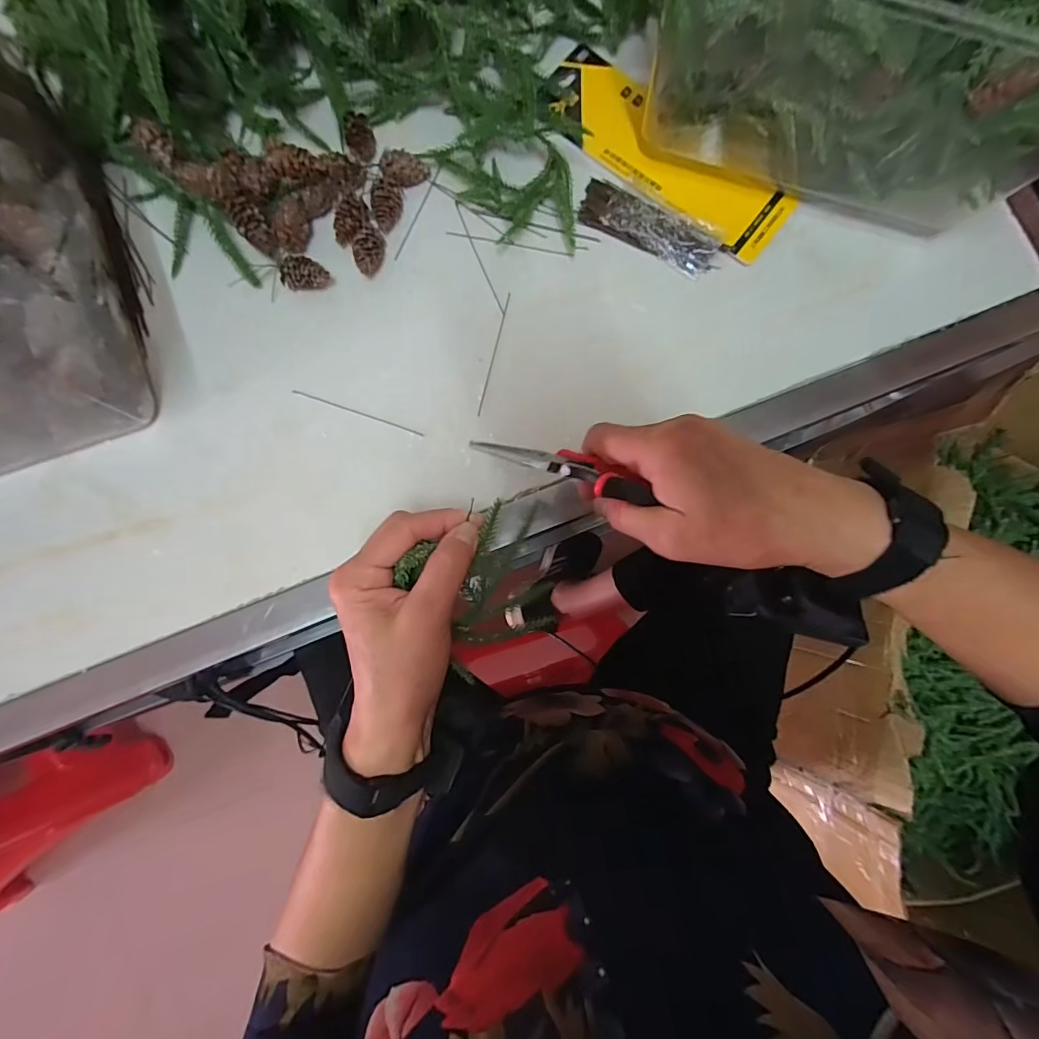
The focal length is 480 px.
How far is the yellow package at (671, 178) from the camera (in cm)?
38.1
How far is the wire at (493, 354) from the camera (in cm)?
36.2
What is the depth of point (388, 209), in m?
0.353
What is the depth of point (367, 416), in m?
0.354
